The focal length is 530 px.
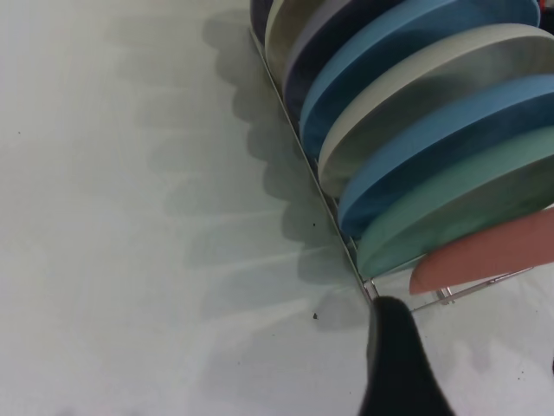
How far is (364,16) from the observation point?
348 millimetres

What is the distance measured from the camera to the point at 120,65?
0.410m

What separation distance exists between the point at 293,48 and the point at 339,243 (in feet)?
0.541

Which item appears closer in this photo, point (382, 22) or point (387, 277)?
point (382, 22)

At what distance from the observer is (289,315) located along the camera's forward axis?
39.4 cm

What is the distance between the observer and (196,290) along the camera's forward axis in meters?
0.364

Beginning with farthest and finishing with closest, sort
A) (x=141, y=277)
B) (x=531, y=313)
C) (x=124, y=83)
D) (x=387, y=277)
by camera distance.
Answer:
(x=531, y=313) > (x=387, y=277) > (x=124, y=83) > (x=141, y=277)

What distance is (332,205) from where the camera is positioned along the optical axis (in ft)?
1.505

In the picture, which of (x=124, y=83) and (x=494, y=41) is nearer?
(x=494, y=41)

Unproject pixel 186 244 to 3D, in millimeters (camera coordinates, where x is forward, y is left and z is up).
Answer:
(375, 68, -22)

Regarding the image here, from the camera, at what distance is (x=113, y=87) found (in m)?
0.398

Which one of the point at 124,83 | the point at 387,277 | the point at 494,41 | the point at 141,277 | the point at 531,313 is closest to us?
the point at 494,41

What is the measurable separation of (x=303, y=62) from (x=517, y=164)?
0.163 meters

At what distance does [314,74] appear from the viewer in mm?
388

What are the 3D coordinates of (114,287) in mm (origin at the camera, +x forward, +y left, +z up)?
(336, 106, -46)

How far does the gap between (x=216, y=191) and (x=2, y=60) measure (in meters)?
0.170

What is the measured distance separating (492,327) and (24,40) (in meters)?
0.459

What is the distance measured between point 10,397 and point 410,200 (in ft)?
0.827

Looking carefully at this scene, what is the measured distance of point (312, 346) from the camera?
393 millimetres

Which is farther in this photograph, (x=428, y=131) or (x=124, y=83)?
(x=124, y=83)

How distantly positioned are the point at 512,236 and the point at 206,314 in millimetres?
203

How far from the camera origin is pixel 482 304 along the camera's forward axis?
510 millimetres

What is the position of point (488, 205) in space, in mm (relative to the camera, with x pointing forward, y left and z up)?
(339, -130, 5)
